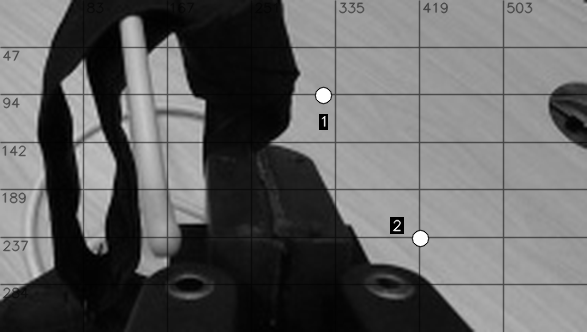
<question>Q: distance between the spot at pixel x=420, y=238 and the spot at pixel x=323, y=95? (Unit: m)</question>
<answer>~0.096 m.</answer>
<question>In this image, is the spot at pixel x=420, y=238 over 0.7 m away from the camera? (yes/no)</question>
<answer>No.</answer>
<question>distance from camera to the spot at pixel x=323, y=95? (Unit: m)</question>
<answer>~0.343 m.</answer>
